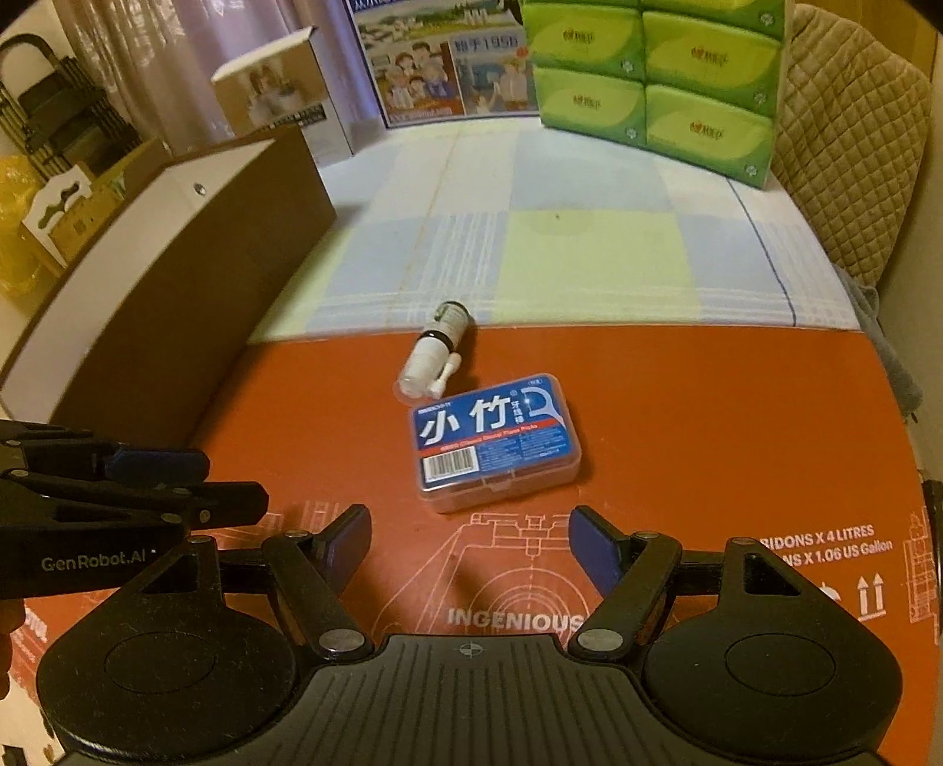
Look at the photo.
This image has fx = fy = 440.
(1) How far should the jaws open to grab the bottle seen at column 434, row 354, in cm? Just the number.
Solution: 2.9
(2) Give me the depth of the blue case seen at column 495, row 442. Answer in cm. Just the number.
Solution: 21.8
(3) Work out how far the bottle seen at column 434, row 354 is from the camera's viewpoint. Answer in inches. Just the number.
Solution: 9.9
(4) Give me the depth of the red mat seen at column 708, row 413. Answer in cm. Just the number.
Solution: 23.5
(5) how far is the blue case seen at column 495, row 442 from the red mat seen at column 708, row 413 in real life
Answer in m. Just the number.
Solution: 0.130
